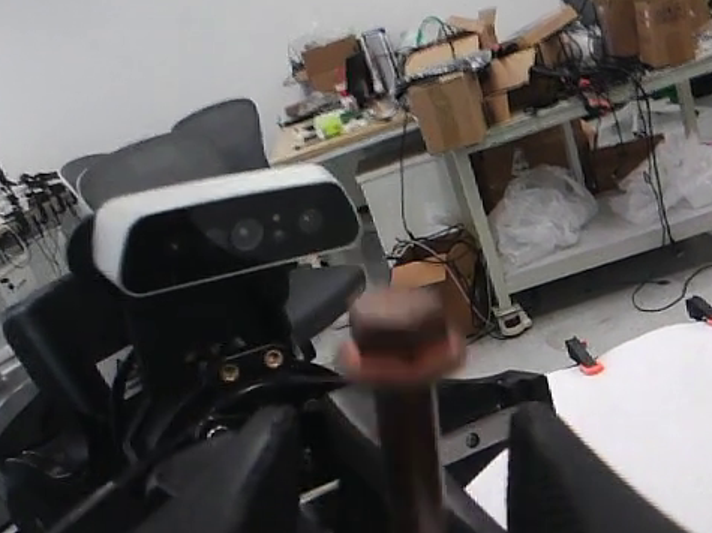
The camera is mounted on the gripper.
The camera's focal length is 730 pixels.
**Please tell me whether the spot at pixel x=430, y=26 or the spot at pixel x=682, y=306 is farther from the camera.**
The spot at pixel x=430, y=26

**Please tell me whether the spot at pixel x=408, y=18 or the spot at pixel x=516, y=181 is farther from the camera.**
The spot at pixel x=408, y=18

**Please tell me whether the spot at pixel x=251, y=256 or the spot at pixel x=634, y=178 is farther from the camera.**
The spot at pixel x=634, y=178

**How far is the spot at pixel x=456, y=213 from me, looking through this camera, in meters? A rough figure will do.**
~2.7 m

